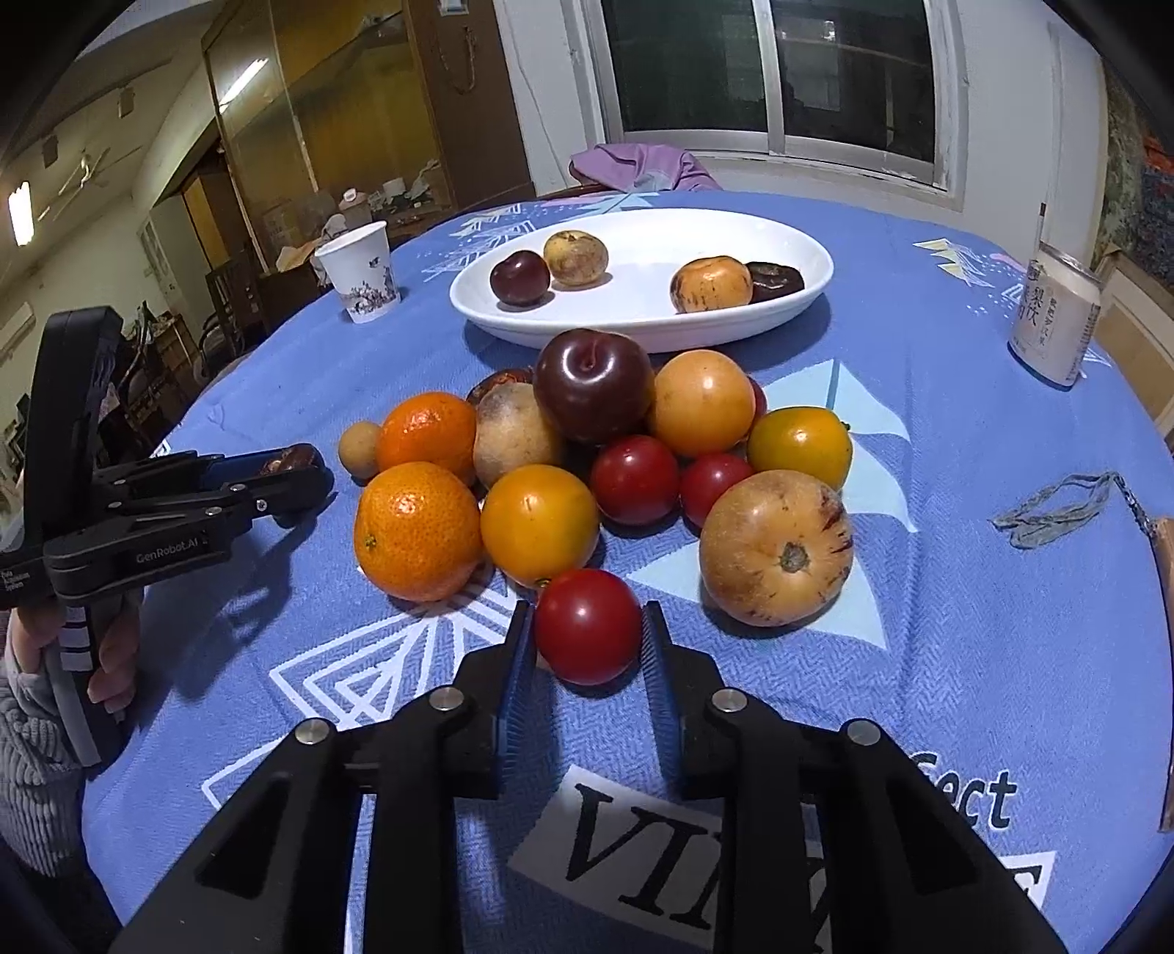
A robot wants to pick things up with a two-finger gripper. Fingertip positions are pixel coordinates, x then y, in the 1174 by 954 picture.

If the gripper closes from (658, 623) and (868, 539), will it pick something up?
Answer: Yes

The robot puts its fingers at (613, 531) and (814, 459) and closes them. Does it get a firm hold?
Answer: No

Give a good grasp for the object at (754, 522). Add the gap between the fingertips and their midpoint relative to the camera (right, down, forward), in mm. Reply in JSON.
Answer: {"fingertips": [[630, 582], [886, 542]], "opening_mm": 87, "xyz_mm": [55, 19, 131]}

